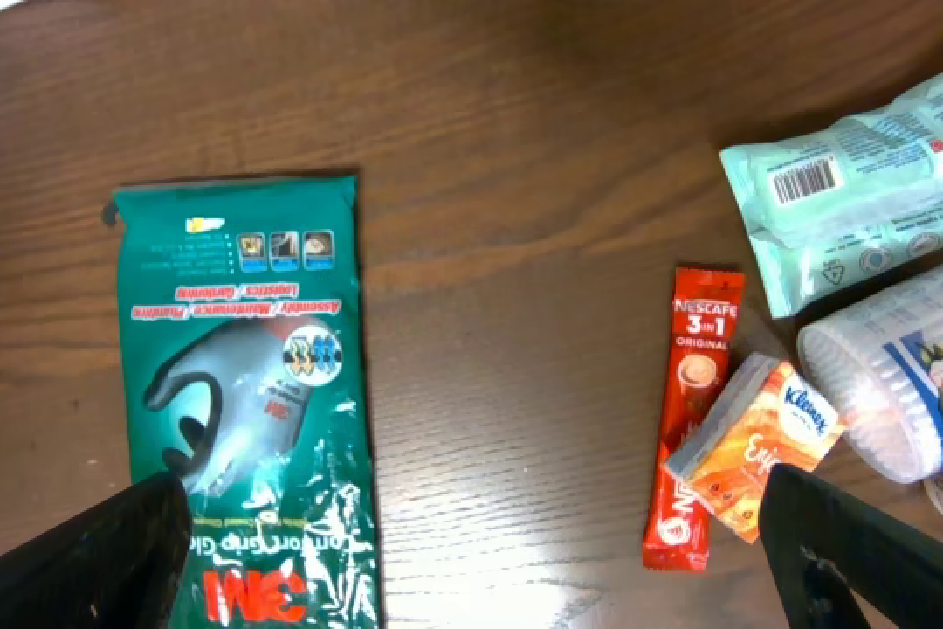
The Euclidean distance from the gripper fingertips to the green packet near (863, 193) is 25.6 cm.
